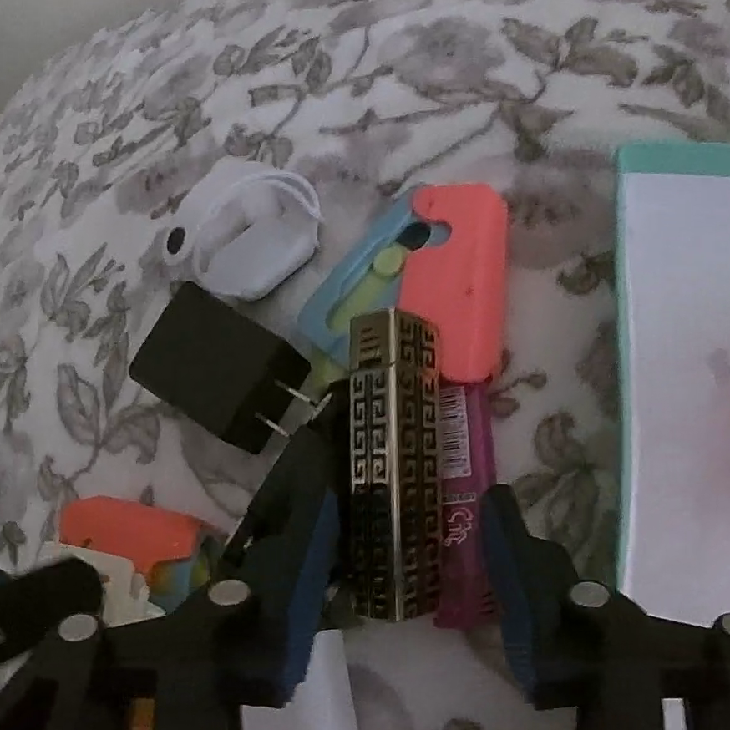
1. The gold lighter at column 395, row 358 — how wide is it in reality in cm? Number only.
2.3
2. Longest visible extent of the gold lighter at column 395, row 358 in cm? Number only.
7.9
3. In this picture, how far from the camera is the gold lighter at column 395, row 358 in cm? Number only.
12.8
